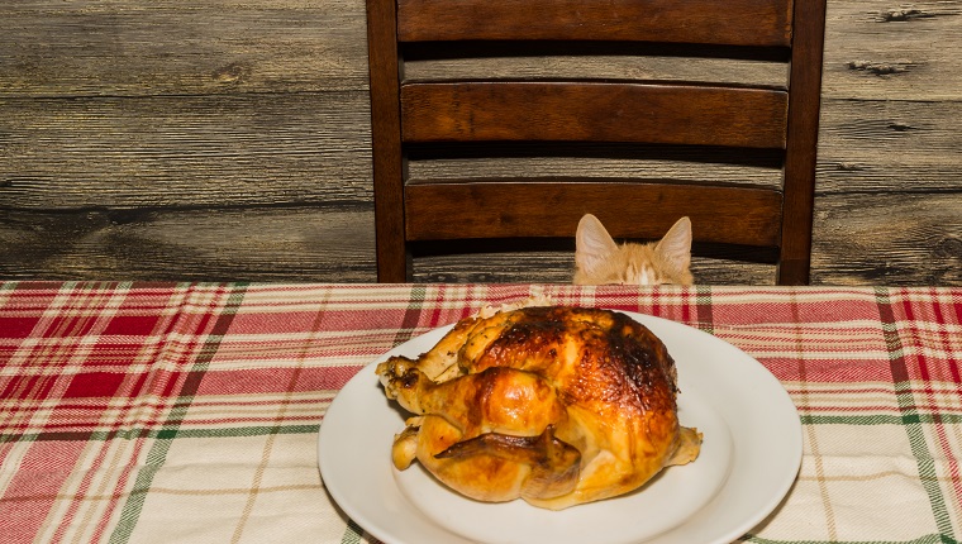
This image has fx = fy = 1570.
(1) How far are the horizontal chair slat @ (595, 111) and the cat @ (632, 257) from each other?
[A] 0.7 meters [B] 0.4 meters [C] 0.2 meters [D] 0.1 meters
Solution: C
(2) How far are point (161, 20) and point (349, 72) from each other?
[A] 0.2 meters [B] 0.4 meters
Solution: A
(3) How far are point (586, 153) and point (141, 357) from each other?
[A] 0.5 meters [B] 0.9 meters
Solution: B
